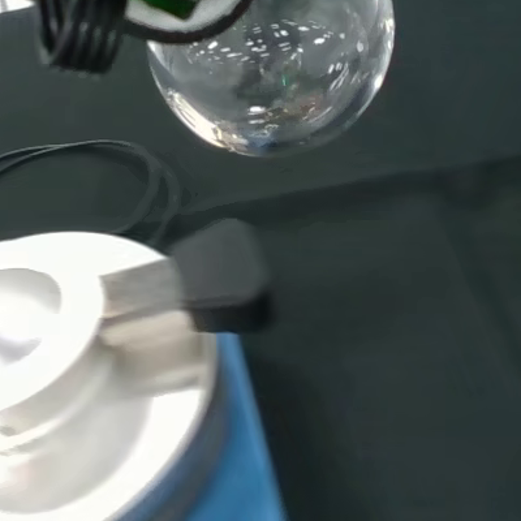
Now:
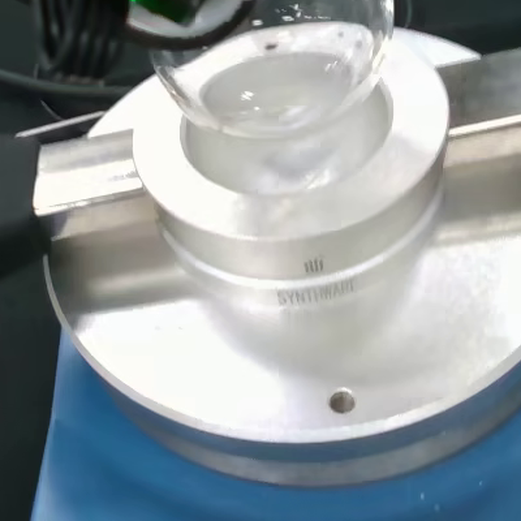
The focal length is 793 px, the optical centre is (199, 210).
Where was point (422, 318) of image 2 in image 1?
[94, 458]
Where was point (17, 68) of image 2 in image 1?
out of view
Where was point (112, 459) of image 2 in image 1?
out of view
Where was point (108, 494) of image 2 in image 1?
out of view
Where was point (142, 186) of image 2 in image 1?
out of view
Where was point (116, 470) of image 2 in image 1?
out of view
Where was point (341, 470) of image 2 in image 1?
out of view
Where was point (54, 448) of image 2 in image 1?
out of view
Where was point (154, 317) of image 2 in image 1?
out of view
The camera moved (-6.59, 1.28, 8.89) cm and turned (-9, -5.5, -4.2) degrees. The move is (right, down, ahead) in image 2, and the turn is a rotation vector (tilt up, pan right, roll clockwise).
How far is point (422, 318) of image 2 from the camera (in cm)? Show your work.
Same point in image 1: (94, 458)
Lens distortion: small
With the camera's turn undone = (94, 458) rotated by (9, 5.5, 4.2) degrees = (160, 320)
Shift in x = 160 - 422 = -262 px
Pixels from centre = 160 - 199 = -39 px
Depth = (focal length * move right - pixels from centre * move ahead) / shift = (793 * (-6.59) - (-39) * 8.89) / (-262) = (-5225.87 - (-346.71)) / (-262) = -4879.16 / (-262) = 18.6 cm
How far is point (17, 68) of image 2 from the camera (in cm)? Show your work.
Same point in image 1: out of view, so can't triangulate
Estimated depth: about 42.4 cm
